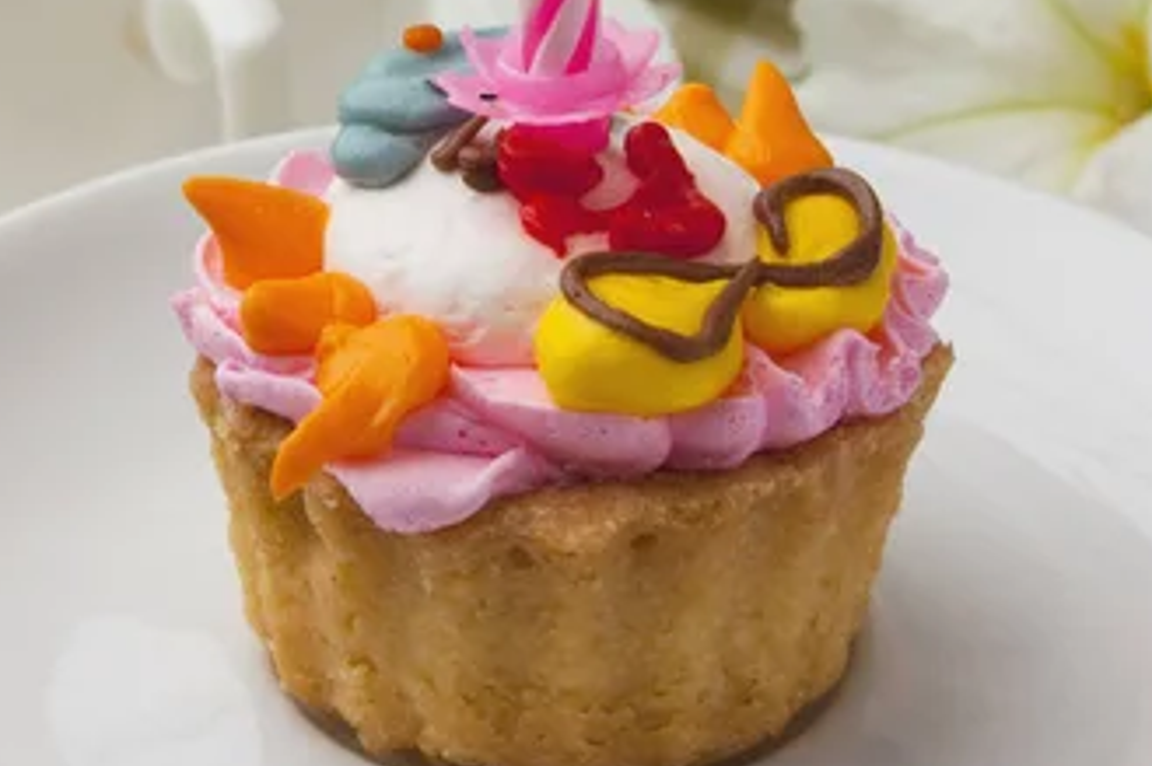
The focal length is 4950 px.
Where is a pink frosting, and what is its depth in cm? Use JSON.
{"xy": [576, 442], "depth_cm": 45.3}
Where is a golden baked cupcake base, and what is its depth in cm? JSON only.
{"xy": [572, 603], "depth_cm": 46.3}
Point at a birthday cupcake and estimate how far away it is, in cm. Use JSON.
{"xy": [554, 386], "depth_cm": 45.0}
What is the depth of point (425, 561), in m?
0.46
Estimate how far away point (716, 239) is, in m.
0.46
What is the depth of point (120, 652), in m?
0.48
